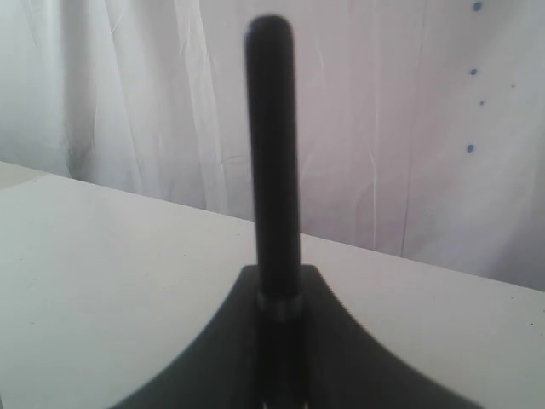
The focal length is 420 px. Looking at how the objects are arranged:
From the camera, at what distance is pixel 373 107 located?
25.55 inches

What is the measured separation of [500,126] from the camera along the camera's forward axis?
1.854ft

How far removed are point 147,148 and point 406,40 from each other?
61.4 cm

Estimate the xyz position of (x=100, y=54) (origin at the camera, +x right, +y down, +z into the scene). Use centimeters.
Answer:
(-38.3, -29.4, 94.4)

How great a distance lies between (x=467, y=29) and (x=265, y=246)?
56.7 centimetres

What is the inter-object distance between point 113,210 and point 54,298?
277mm

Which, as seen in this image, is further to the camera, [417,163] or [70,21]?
[70,21]

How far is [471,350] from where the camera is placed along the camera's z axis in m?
0.43

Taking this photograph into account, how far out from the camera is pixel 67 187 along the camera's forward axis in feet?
3.07

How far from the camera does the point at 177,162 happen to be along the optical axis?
0.93 metres

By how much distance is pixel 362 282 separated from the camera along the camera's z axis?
21.66 inches

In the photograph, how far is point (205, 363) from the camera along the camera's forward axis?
7.5 cm

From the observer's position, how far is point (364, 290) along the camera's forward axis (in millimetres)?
532

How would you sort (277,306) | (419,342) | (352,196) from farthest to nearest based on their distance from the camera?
(352,196) → (419,342) → (277,306)

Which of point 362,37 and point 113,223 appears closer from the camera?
point 362,37

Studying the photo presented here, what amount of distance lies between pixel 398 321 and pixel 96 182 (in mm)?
900

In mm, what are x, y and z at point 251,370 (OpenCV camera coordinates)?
(-4, 38, 87)

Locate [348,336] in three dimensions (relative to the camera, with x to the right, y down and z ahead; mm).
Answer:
(15, 29, 82)

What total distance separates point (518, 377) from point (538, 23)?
40.2 cm

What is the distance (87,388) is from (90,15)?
0.79m

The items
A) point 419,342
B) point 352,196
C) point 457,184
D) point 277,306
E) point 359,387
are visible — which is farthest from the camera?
point 352,196

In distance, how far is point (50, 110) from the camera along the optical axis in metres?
1.12

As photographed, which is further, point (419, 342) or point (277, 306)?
point (419, 342)
